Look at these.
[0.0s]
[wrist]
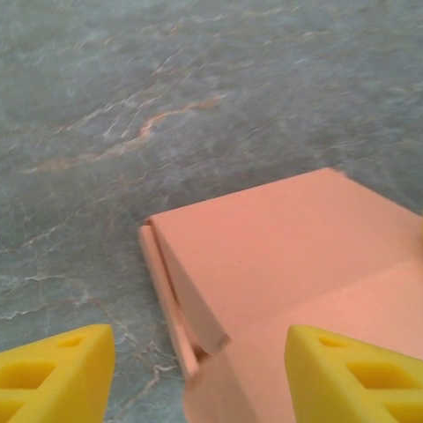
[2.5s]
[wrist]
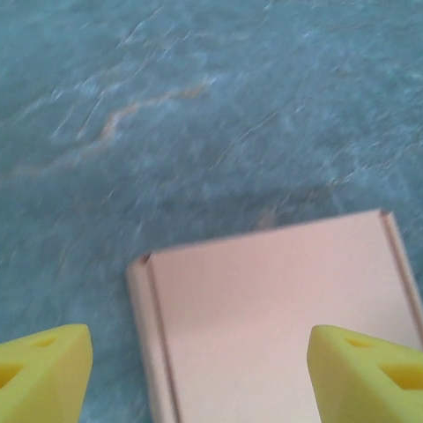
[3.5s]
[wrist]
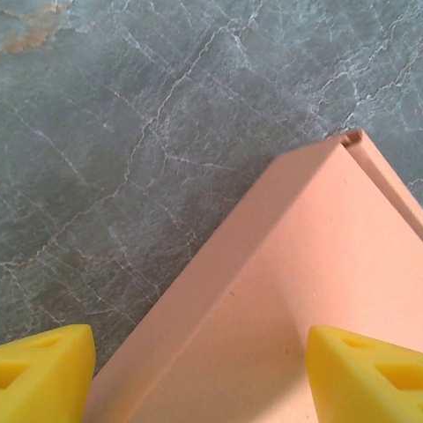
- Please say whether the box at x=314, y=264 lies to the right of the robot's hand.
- yes
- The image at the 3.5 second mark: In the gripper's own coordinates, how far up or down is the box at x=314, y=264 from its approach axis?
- up 0.015m
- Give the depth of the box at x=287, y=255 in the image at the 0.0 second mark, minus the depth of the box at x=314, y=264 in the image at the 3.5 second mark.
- 0.075m
